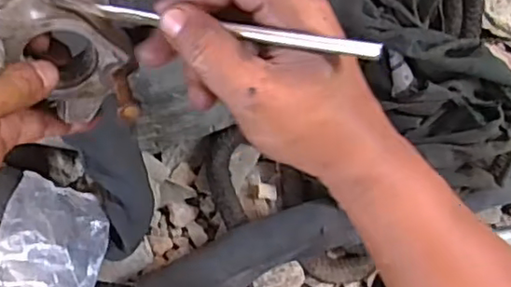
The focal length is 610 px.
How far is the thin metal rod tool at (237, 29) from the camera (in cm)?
28.8
